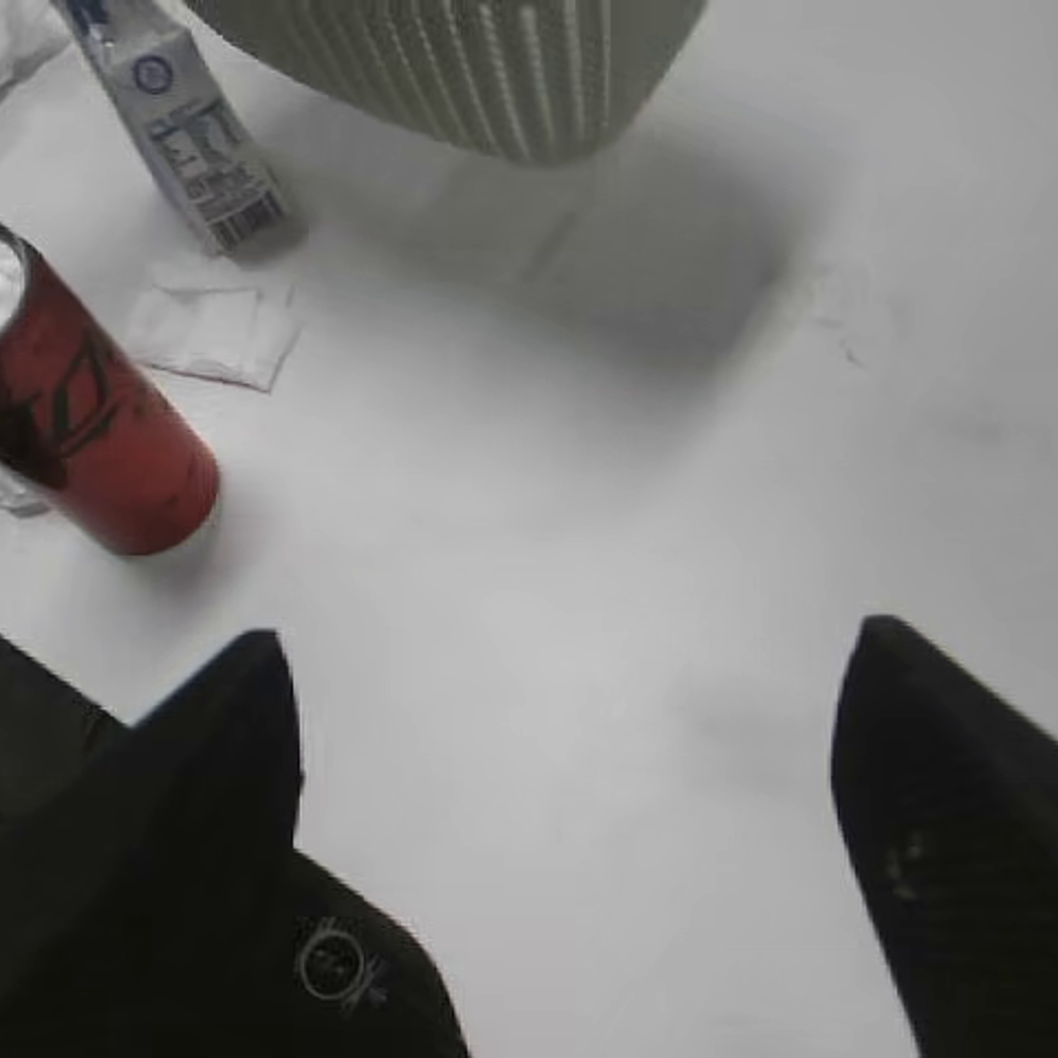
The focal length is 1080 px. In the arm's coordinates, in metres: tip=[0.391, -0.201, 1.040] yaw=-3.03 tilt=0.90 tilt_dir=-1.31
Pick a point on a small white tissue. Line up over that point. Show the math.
Small white tissue: pixel (219, 325)
Going straight down, the gripper lands at: (700, 916)
Error right in the image ≈ -0.187 m
Error up in the image ≈ 0.237 m
Image right, in the arm's axes = (cos(yaw), sin(yaw)) = (cos(-3.03), sin(-3.03)) = (-0.994, -0.111)
Image up, in the arm's axes = (-sin(yaw), cos(yaw)) = (0.111, -0.994)
Move = error right × image right + error up × image up = -0.187 × (-0.994, -0.111) + 0.237 × (0.111, -0.994) = (0.212, -0.215) m
Goal = tip + move = (0.391, -0.201) + (0.212, -0.215) = (0.603, -0.416) m
Length of the move = √(0.212² + (-0.215)²) = 0.302 m
Lined up already (within 0.02 m)? 0.302 ≥ 0.02, so no
